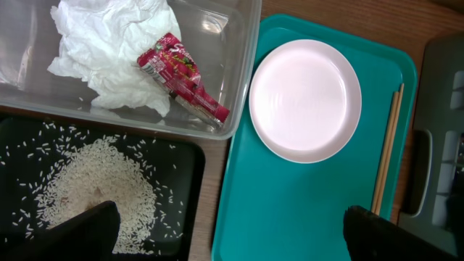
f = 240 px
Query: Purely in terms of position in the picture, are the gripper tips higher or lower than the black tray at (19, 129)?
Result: Lower.
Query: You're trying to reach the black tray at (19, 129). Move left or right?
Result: Left.
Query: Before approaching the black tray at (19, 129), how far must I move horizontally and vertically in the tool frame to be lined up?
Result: 0.270 meters to the left; 0.056 meters down.
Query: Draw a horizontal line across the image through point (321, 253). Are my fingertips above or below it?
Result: Above.
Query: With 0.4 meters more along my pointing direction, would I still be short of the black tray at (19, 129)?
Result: No.
